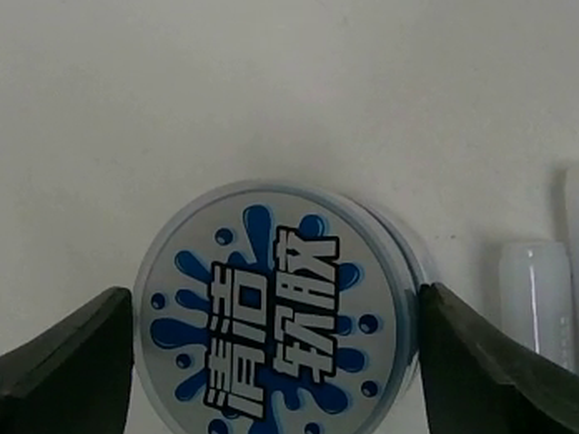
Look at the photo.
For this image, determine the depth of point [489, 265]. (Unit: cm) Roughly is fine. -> About 19 cm.
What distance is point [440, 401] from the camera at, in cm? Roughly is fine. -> Depth: 12 cm.
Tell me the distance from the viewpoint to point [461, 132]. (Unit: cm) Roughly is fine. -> Approximately 20 cm.
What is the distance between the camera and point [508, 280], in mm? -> 189 mm, roughly.
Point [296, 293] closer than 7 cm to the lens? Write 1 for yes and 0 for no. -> 0
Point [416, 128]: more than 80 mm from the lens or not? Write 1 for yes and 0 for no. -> 1
